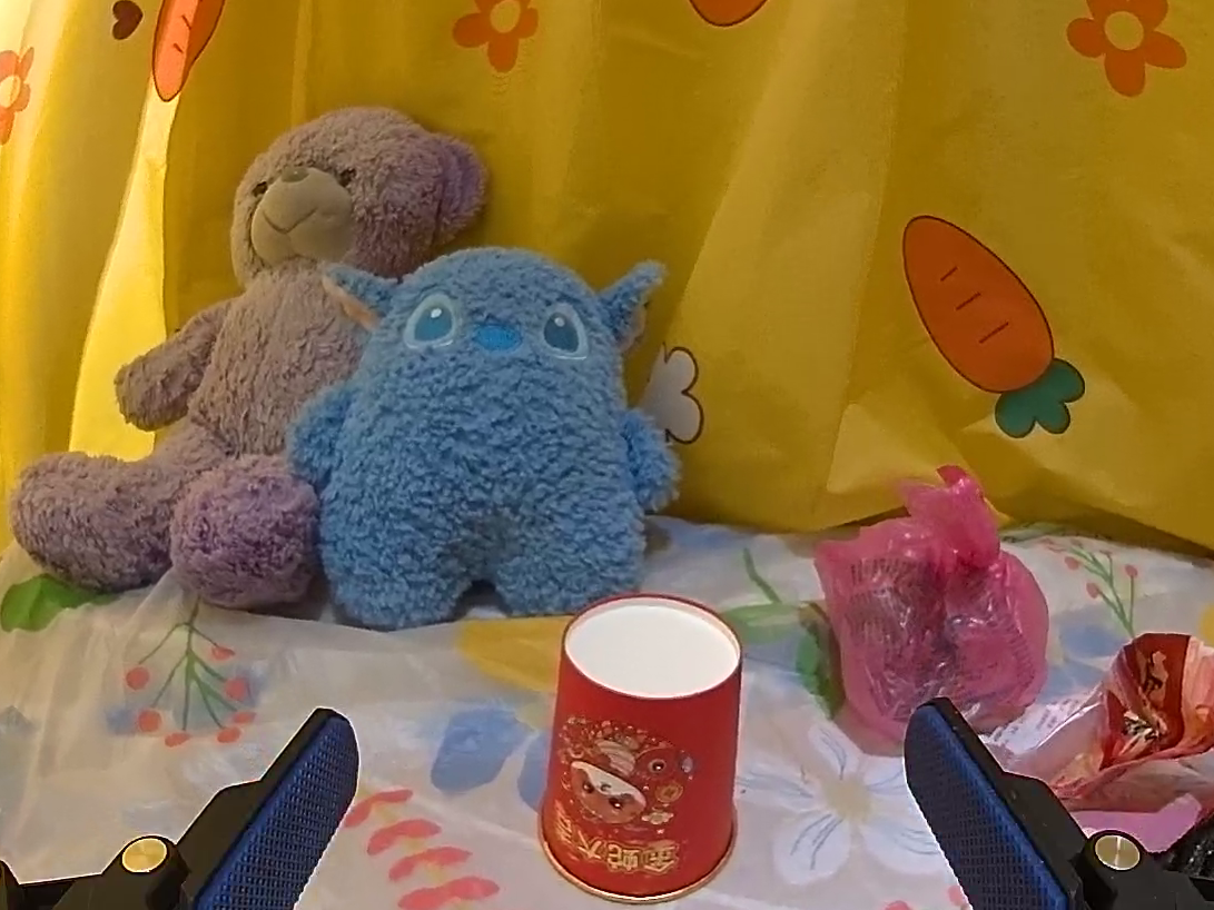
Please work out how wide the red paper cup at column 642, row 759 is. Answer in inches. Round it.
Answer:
2 in
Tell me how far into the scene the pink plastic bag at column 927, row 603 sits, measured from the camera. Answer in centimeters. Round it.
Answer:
25 cm
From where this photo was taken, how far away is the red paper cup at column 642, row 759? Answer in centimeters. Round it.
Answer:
18 cm
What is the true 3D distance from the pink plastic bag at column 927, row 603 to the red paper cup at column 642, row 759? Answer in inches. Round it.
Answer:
5 in
